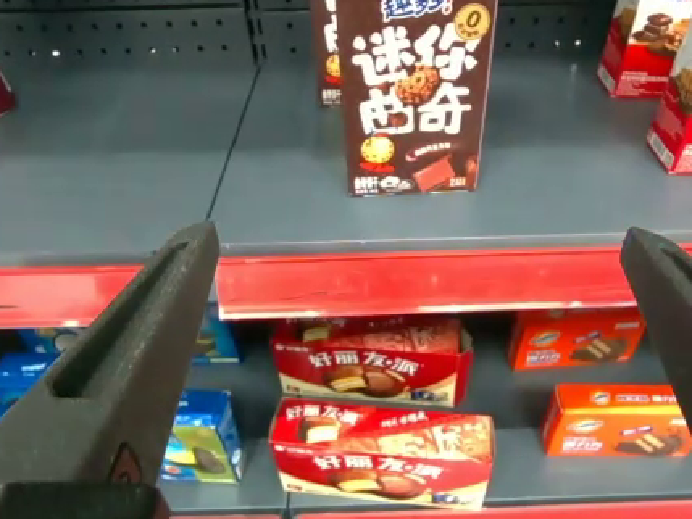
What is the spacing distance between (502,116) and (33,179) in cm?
37.7

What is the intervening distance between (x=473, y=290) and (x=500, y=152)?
0.134 meters

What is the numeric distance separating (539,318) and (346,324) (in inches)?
10.07

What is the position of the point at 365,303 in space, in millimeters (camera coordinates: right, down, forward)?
(13, 29, 339)

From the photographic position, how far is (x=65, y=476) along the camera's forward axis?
6.5 centimetres

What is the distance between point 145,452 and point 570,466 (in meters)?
0.677

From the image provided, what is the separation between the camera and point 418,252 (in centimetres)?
33.6

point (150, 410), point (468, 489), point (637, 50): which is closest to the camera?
point (150, 410)

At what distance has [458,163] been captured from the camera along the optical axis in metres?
0.356

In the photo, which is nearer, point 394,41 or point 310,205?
point 394,41

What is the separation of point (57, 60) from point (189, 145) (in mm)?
227

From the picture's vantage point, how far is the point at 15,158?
1.422 feet

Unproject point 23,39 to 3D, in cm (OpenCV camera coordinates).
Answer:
(-31.5, -21.6, 53.7)

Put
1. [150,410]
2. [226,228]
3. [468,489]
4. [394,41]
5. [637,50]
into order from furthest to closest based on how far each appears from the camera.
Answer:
1. [468,489]
2. [637,50]
3. [226,228]
4. [394,41]
5. [150,410]

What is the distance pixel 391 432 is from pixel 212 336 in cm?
29.7

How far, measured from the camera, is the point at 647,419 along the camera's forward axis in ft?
1.946

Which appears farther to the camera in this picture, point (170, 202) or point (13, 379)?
point (13, 379)

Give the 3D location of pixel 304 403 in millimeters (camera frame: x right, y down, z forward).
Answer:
(-46, 161, 594)

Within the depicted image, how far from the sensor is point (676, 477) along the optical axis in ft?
2.038

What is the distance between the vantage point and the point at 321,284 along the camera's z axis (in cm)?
33.4

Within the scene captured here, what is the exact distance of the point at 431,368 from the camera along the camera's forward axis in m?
0.646

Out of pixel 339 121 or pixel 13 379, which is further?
pixel 13 379

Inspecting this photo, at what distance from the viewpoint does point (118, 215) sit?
1.210 ft
